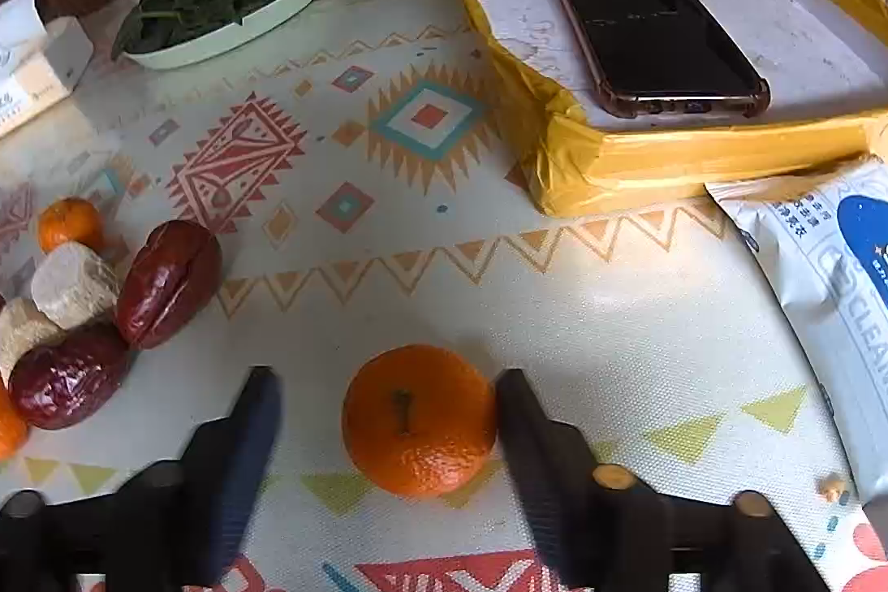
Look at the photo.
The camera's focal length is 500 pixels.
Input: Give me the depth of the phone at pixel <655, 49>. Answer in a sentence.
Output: Along the camera's viewing axis, the phone at pixel <655, 49> is 0.179 metres out.
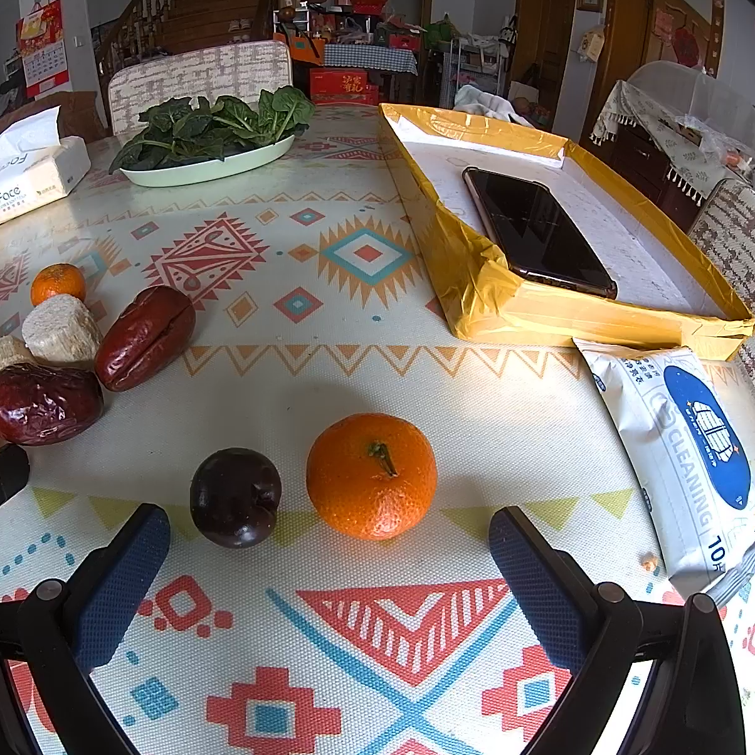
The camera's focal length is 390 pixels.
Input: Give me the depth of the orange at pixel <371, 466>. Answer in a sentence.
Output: Along the camera's viewing axis, the orange at pixel <371, 466> is 0.093 metres out.
